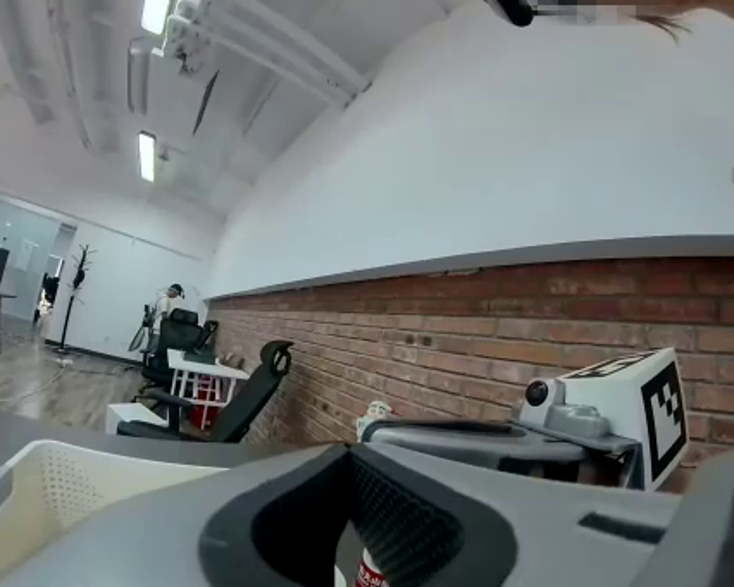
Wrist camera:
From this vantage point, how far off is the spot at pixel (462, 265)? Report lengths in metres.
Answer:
0.785m
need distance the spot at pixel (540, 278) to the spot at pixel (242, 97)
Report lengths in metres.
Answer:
2.939m
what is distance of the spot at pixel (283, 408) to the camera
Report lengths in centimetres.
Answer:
135.9cm
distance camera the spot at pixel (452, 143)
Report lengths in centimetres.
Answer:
84.8cm
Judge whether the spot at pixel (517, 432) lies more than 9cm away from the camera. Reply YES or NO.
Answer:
YES
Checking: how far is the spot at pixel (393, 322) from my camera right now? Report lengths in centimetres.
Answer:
98.1cm
